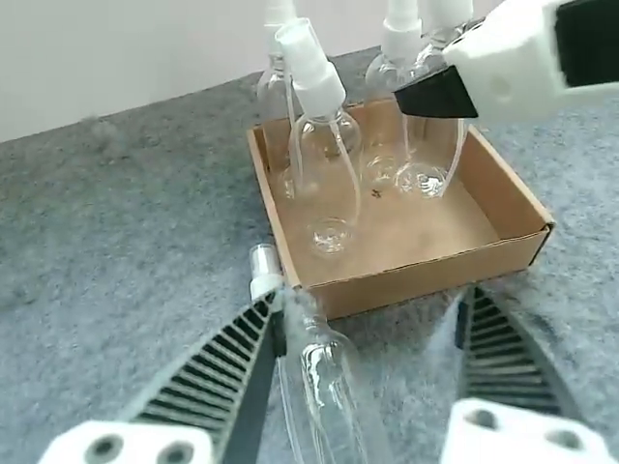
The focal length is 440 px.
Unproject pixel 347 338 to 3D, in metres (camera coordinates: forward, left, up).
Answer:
(0.249, -0.022, -0.061)

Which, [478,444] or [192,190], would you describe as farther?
[192,190]

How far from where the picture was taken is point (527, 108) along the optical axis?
0.158m

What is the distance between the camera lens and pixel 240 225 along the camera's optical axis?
0.314 metres

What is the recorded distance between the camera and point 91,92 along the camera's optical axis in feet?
1.332

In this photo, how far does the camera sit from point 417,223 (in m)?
0.302

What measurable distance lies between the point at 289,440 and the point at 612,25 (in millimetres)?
208

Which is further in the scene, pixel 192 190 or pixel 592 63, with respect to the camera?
pixel 192 190

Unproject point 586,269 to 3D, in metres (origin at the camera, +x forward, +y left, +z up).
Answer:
(0.269, -0.171, -0.023)

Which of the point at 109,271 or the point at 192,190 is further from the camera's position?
the point at 192,190

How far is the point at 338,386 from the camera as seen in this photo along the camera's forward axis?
230 millimetres

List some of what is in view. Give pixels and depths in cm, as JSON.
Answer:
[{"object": "back bottle", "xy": [276, 101], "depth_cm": 27.2}]

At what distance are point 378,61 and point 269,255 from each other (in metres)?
0.138

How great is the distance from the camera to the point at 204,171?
35.6cm

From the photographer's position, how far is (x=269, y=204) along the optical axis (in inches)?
10.56

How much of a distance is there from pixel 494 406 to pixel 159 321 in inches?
8.92

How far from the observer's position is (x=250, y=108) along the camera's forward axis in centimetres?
41.2

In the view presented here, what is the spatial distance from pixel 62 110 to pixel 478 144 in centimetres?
36.4
